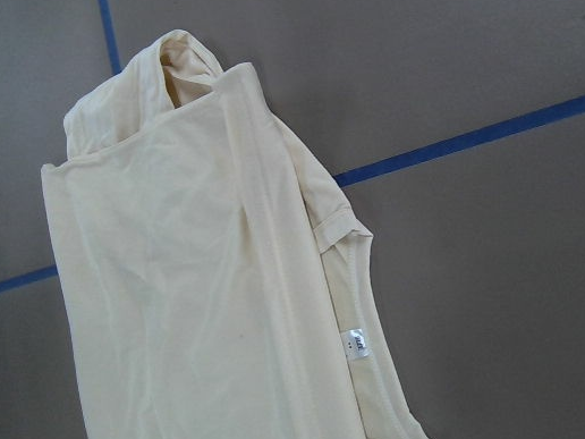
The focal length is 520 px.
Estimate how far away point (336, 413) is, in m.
0.37
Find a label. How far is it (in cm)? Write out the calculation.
Location: (353, 338)
Endpoints: (352, 330), (358, 358)
Apparent size = sqrt((358 - 352)^2 + (358 - 330)^2) = 29 px
Real size ≈ 2.0 cm
Depth = focal length * real size / apparent size = 520 * 2.0 / 29 = 35.9 cm
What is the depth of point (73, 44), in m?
0.48
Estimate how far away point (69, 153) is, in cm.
46.3
